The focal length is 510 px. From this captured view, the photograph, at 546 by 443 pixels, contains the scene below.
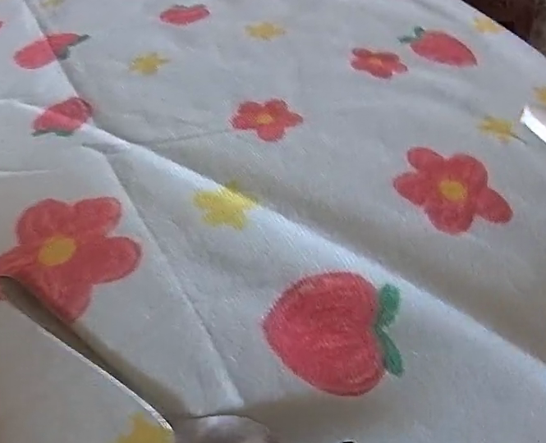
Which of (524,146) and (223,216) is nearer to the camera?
(223,216)

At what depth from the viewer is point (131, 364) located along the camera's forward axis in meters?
0.168

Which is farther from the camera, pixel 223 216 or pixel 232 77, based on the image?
pixel 232 77

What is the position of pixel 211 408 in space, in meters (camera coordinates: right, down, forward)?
(-0.020, 0.062, 0.159)

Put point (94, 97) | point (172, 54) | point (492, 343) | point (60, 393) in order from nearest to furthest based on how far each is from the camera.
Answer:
point (60, 393), point (492, 343), point (94, 97), point (172, 54)

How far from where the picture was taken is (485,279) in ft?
0.653

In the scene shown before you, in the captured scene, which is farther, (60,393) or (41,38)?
(41,38)

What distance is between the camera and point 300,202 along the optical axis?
8.77 inches

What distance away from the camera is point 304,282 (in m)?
0.194

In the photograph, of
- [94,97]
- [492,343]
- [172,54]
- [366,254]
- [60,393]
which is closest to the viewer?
[60,393]

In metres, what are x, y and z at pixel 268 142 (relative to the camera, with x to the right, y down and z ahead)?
(-0.002, -0.039, 0.249)

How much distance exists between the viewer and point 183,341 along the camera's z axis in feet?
0.575

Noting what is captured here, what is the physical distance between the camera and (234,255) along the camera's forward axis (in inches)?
7.95

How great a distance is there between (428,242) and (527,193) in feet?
0.242

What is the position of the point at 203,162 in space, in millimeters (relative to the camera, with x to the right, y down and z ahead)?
(-32, -29, 239)

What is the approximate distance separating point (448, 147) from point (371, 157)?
4.7 cm

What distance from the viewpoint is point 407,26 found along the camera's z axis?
347 mm

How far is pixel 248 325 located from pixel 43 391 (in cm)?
7.9

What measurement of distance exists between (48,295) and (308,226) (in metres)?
0.111

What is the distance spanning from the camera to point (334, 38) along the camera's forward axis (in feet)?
1.066

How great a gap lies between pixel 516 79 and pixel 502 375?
8.84 inches

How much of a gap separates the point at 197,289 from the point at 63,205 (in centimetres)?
8.1

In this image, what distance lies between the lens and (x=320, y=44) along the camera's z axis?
0.319 m
